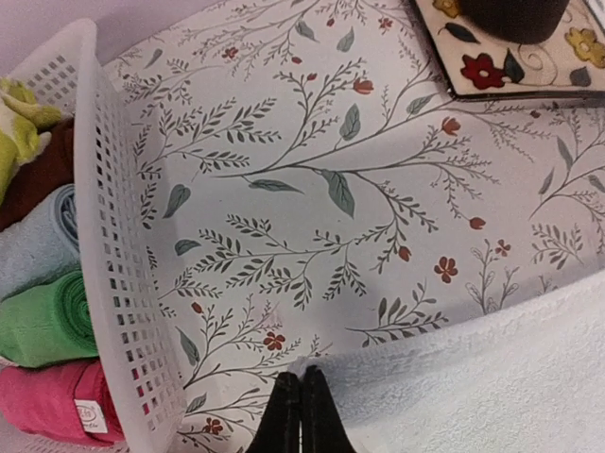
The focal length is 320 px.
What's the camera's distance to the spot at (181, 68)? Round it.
It's about 0.27 metres away.
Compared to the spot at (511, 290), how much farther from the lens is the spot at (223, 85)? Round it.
I'd say 0.07 metres.
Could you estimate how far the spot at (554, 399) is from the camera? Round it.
Estimated at 0.16 metres.
